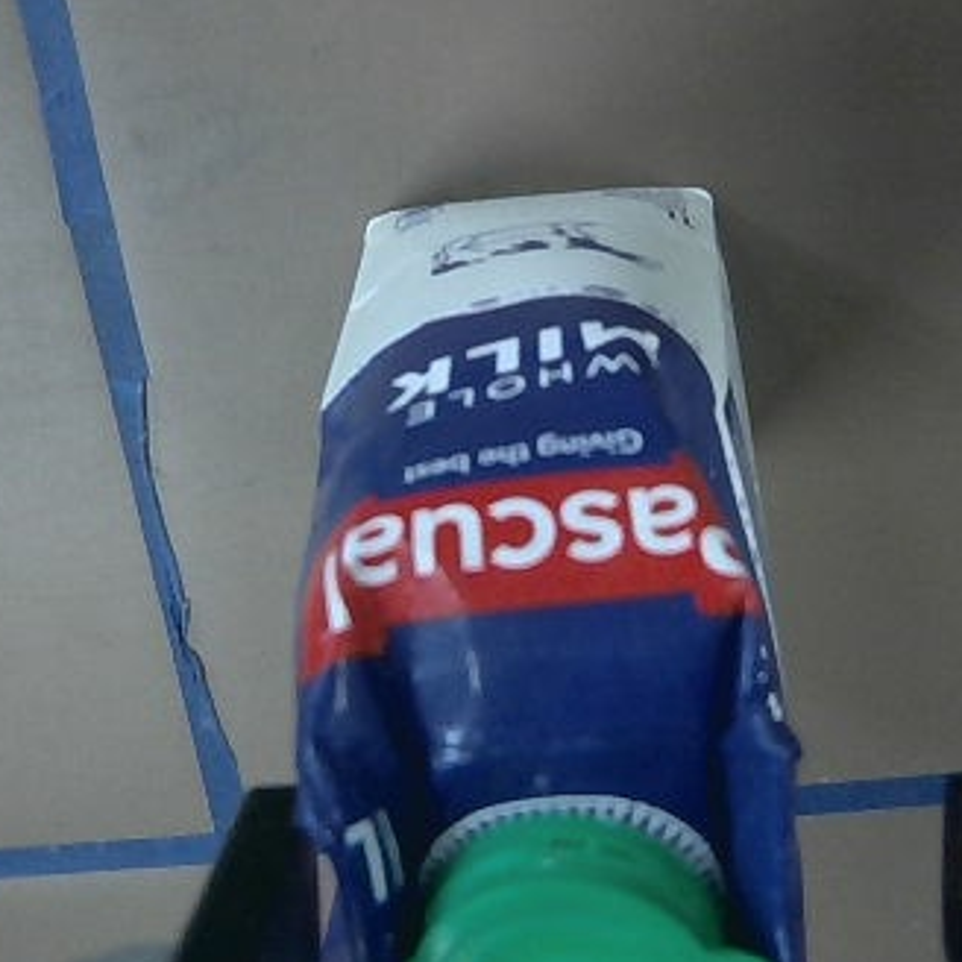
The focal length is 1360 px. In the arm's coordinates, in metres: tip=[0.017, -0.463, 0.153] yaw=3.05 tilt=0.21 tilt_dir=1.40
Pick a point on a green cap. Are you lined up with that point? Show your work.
Green cap: at (573, 934)
Going straight down, the gripper lands at: (589, 379)
Gap right in the picture ≈ -0.007 m
Gap up in the picture ≈ 0.014 m (measured in the arm's xy plane; from this camera angle, the point appears below the landing spot)
Picture right, in the arm's axes = (cos(yaw), sin(yaw)) = (cos(3.05), sin(3.05)) = (-0.996, 0.091)
Picture up, in the arm's axes = (-sin(yaw), cos(yaw)) = (-0.091, -0.996)
Move = gap right × picture right + gap up × picture up = -0.007 × (-0.996, 0.091) + 0.014 × (-0.091, -0.996) = (0.006, -0.015) m
Goal = tip + move = (0.017, -0.463) + (0.006, -0.015) = (0.023, -0.478) m
Distance to move = √(0.006² + (-0.015)²) = 0.016 m
Lined up (within 0.02 m)? 0.016 < 0.02, so yes
